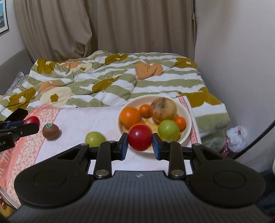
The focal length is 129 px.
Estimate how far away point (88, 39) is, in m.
1.132
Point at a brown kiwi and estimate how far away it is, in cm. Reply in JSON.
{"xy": [51, 131], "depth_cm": 31.8}
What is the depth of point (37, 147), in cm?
30.5
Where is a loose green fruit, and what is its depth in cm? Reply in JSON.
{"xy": [95, 138], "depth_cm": 28.4}
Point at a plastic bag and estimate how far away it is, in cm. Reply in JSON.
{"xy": [236, 137], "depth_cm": 56.0}
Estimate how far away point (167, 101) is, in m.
0.330
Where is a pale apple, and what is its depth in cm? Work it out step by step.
Location: (163, 109)
Endpoints: (150, 112), (176, 106)
Span in pixels = √((176 − 150)² + (112 − 106)²) = 27 px
True span ≈ 7.0 cm
Distance from the camera = focal length × true span ÷ span in pixels = 129 × 7.0 ÷ 27 = 33.4 cm
